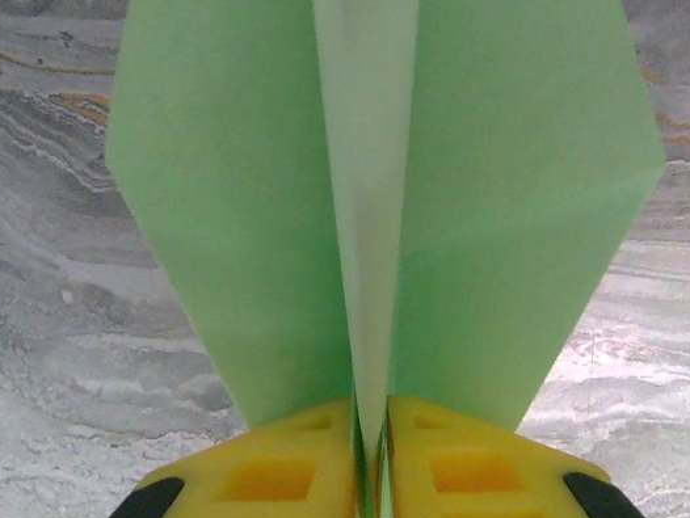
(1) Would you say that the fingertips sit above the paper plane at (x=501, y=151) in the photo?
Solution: No.
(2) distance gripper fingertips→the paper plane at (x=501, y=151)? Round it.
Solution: Distance is 2 in.
